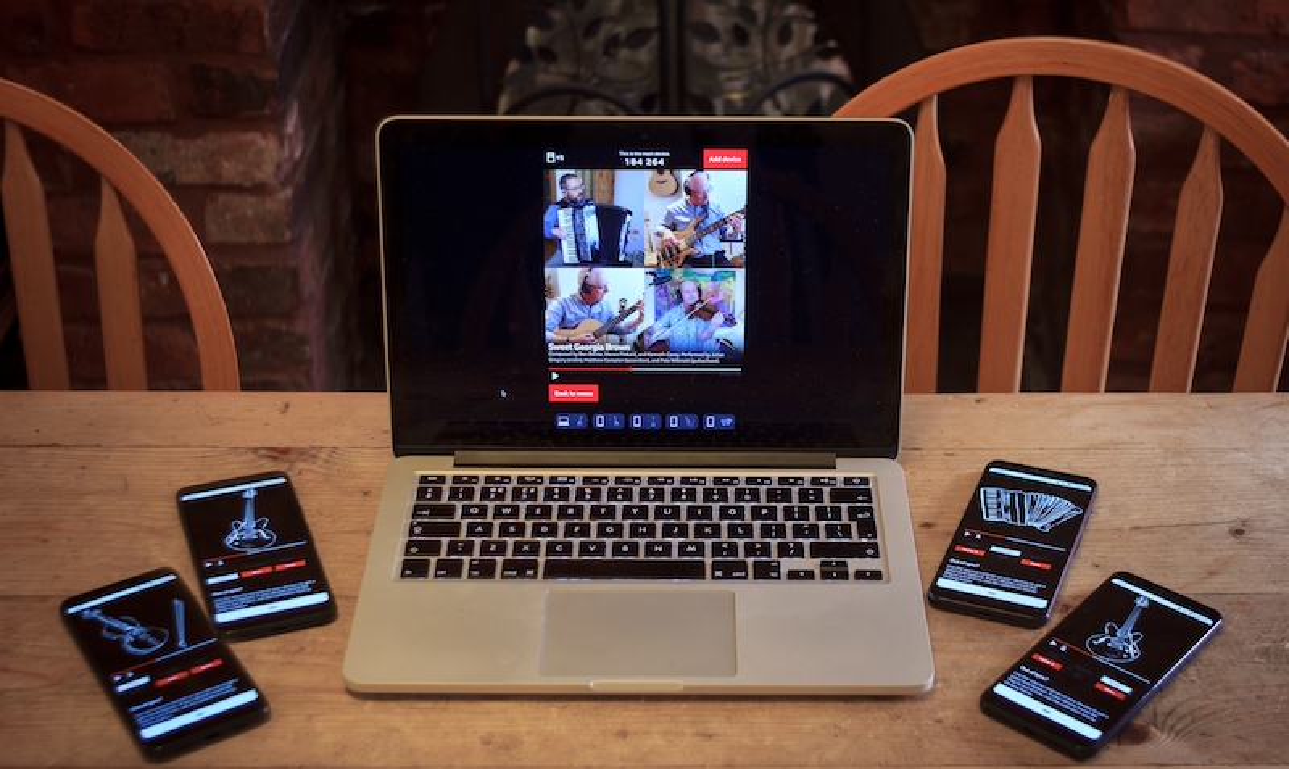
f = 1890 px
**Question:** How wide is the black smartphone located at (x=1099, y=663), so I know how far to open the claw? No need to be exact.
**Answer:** 63 mm

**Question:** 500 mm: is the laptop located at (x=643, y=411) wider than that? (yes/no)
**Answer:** no

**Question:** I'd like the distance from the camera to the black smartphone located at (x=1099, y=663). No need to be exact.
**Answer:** 1009 mm

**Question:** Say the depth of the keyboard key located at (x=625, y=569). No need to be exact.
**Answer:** 1066 mm

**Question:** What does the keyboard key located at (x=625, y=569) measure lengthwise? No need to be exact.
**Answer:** 92 mm

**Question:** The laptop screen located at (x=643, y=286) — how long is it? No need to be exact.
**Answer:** 306 mm

